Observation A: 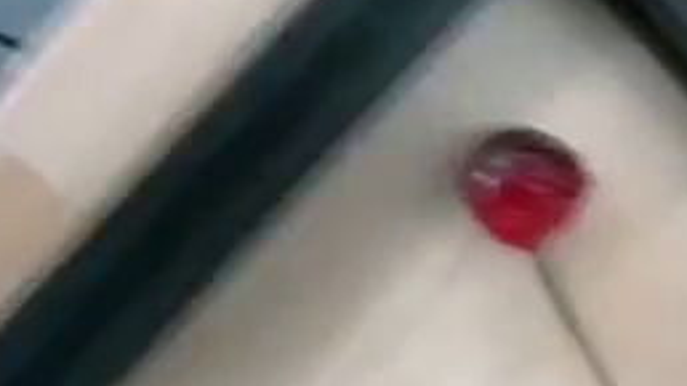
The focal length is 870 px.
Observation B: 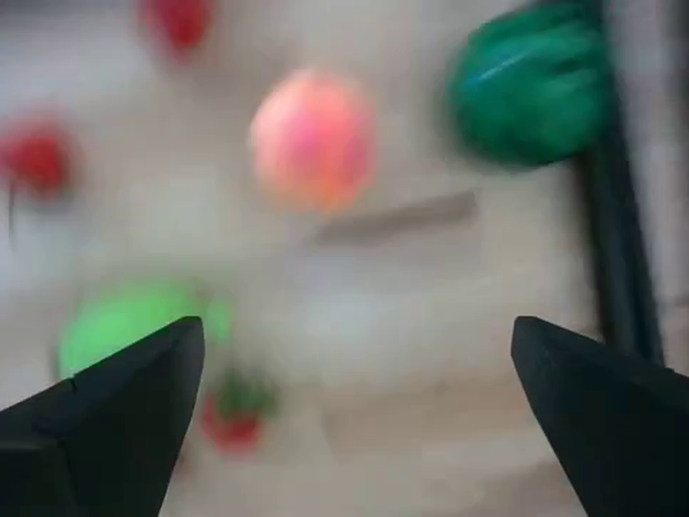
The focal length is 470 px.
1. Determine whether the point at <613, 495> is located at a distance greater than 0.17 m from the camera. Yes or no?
no
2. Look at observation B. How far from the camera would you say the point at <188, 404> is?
0.095 m
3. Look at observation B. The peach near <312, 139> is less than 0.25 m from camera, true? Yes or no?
yes
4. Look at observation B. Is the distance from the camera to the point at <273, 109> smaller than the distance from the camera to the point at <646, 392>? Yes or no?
no
